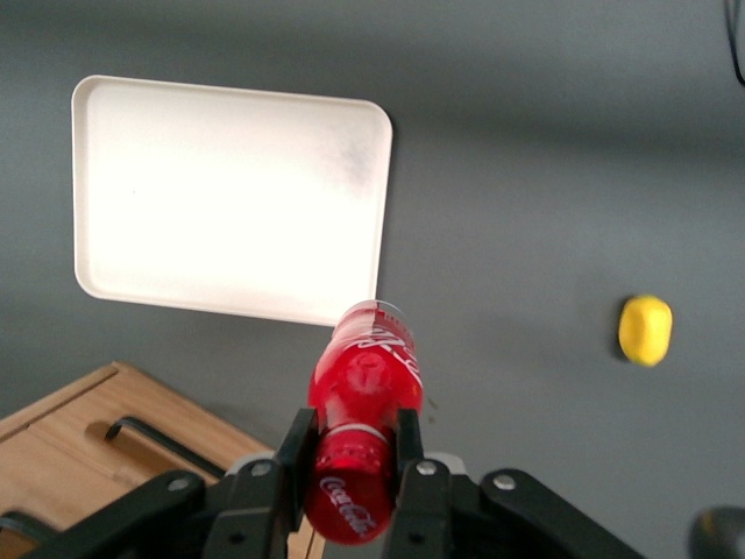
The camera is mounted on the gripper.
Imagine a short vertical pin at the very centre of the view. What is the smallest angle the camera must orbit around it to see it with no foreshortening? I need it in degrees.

79

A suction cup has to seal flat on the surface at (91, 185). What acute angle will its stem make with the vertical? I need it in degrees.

3

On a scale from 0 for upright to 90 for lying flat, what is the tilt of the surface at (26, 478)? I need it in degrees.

7

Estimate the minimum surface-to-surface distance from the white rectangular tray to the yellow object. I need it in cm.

30

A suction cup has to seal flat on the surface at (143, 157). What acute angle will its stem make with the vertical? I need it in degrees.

0

